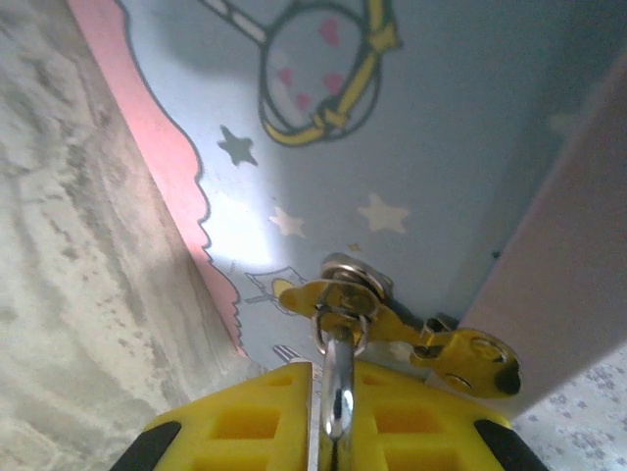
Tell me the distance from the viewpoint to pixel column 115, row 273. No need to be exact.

Approximately 3 inches.

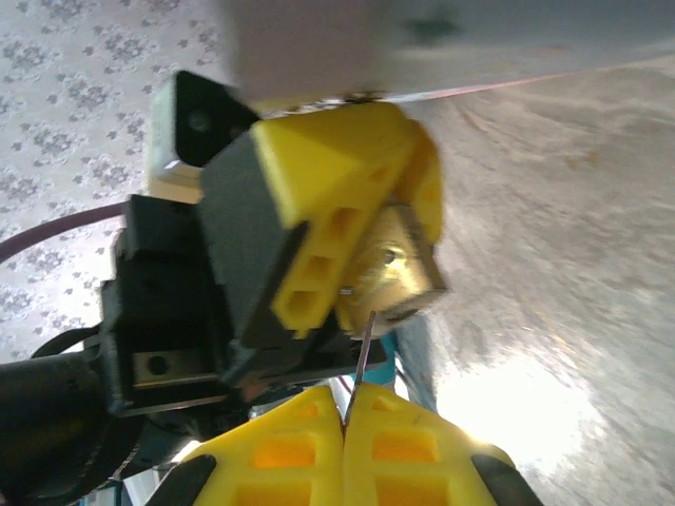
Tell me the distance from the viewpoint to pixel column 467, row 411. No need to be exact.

Approximately 9 inches.

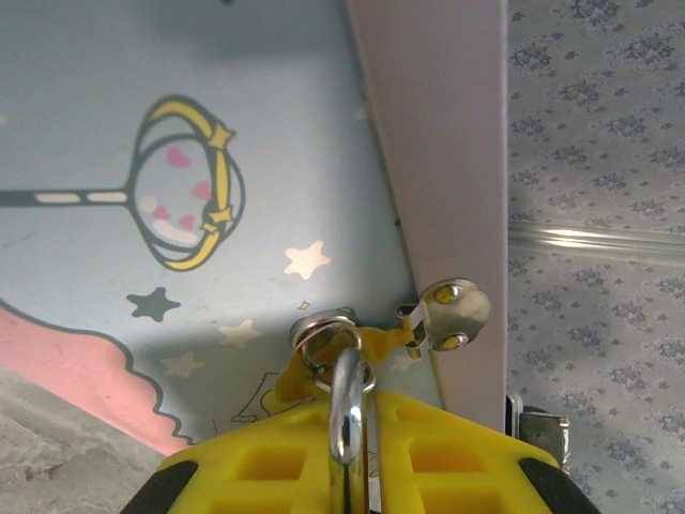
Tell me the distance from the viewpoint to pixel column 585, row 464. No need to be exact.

Approximately 24 inches.

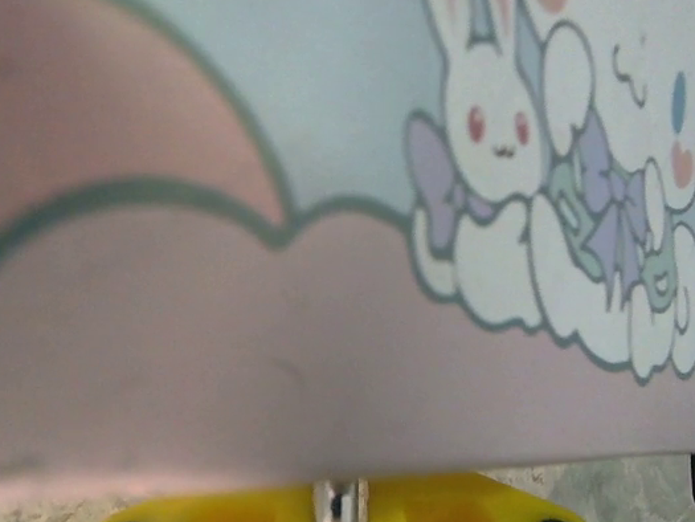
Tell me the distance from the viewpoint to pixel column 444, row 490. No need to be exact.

Approximately 3 inches.

